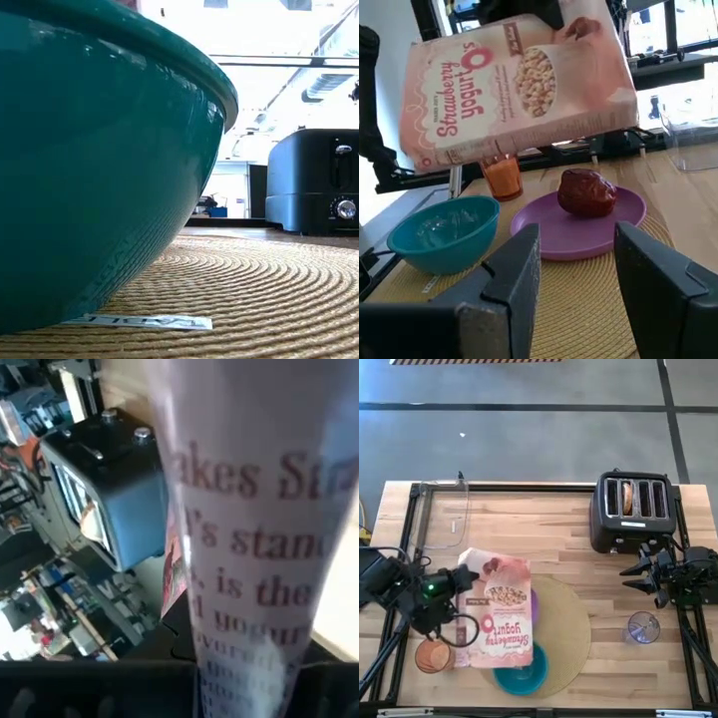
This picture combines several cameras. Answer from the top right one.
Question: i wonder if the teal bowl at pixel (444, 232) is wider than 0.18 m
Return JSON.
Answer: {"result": false}

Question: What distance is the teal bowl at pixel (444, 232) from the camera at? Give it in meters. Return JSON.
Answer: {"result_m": 0.493}

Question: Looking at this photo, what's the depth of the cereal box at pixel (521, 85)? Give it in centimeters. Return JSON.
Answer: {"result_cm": 38.5}

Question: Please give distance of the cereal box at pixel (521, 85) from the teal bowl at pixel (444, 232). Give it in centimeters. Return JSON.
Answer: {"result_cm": 25.4}

